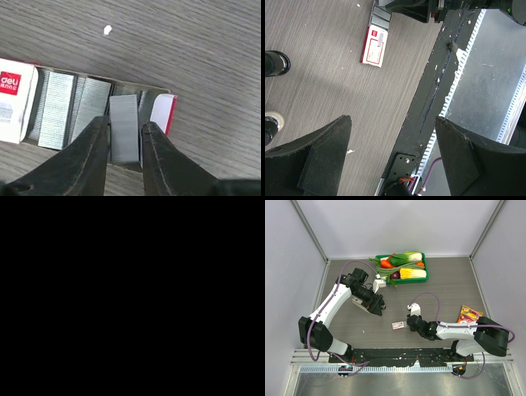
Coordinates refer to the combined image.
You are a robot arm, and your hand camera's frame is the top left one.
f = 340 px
range to the spot at (x=145, y=29): 16.7 cm
depth reading for the spot at (x=213, y=60): 16.6 cm
distance the spot at (x=213, y=60) to the spot at (x=172, y=55): 2.0 cm
the spot at (x=249, y=131) / the spot at (x=187, y=22) distance: 6.2 cm
the spot at (x=172, y=55) camera depth: 16.7 cm
the spot at (x=54, y=49) observed depth: 16.8 cm
the spot at (x=187, y=22) depth (from camera): 16.6 cm
